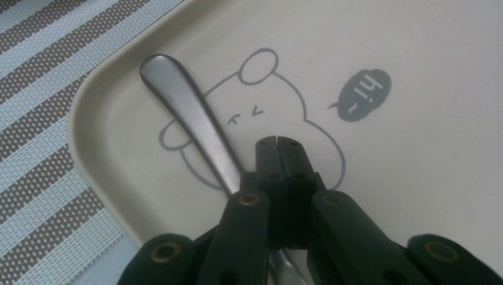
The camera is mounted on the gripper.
Input: What does the dark speech bubble measure across?
A) 18 millimetres B) 28 millimetres
Output: A) 18 millimetres
Input: How far back from the lens is the dark speech bubble?
A) 121 millimetres B) 77 millimetres
Output: A) 121 millimetres
Input: Report the depth value at the metal utensil at column 166, row 78.
A) 986 millimetres B) 238 millimetres C) 117 millimetres D) 484 millimetres
Output: C) 117 millimetres
